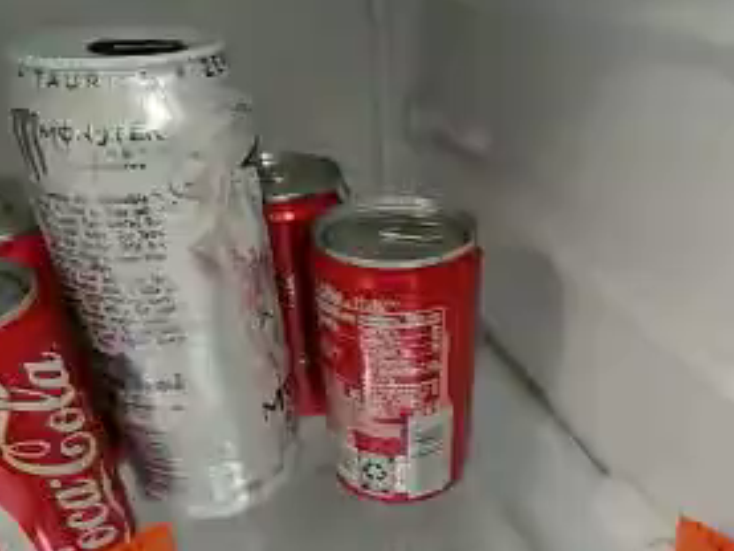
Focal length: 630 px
Q1. I'd like to know the distance between the spot at (682, 218) and the tall silver can at (165, 268). Answer in cm. No need to be exact. Reply in plain English.
A1. It's about 16 cm.

Q2. distance the small red can at (398, 356) and the spot at (573, 255)
Answer in cm. No need to be exact. Reply in plain English.
A2. 9 cm or so.

Q3. Distance of the tall silver can at (165, 268) from the lens (cm)? No need to be exact. Reply in plain English.
A3. 19 cm or so.

Q4. For this image, determine the depth of the spot at (581, 472). Answer in cm. No need to be exact. Reply in plain English.
A4. Somewhere near 25 cm.

Q5. Say which is nearer to the lens: the spot at (682, 218) or the spot at (573, 255). Reply in plain English.
A5. That would be the spot at (682, 218).

Q6. how far between the spot at (576, 290) and the spot at (581, 472)
Answer in cm. No need to be exact. Reply in plain English.
A6. Around 8 cm, point to point.

Q7. Could you tell me how far apart the spot at (674, 252) and the spot at (661, 472) really are (cm)? No need to be exact. Reply in plain English.
A7. Best guess: 8 cm.

